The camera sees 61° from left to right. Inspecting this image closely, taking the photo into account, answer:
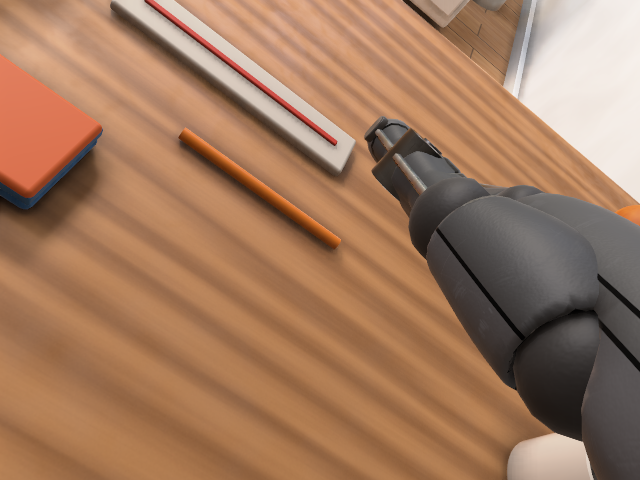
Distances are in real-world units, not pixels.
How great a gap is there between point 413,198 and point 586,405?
5.8 cm

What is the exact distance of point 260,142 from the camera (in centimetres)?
55.6

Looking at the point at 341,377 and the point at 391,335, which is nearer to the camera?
the point at 341,377

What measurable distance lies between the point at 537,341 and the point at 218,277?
0.401 meters

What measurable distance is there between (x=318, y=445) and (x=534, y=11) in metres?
3.093

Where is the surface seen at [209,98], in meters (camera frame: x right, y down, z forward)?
(-0.110, -0.141, 0.547)

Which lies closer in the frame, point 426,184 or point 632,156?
point 426,184

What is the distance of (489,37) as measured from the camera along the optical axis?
2700 millimetres

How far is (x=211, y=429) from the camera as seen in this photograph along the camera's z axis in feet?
1.313

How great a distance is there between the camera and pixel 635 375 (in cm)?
6.4

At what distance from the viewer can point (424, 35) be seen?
831mm

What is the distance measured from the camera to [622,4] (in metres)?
2.067

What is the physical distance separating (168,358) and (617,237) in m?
0.371

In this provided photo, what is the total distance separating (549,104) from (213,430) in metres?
2.036

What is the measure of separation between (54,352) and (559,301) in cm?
36.9

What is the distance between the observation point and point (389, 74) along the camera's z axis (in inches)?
28.87

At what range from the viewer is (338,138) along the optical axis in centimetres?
60.2

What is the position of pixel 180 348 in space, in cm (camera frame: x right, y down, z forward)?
(-10.6, 8.2, 41.6)

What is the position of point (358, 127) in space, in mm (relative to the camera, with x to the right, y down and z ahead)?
(46, -133, 648)

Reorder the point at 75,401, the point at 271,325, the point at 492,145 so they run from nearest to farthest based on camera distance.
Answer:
1. the point at 75,401
2. the point at 271,325
3. the point at 492,145

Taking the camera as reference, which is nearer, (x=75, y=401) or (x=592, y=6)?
(x=75, y=401)

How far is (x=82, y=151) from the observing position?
0.427 m

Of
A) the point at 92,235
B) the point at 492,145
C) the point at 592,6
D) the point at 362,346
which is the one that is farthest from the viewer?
the point at 592,6
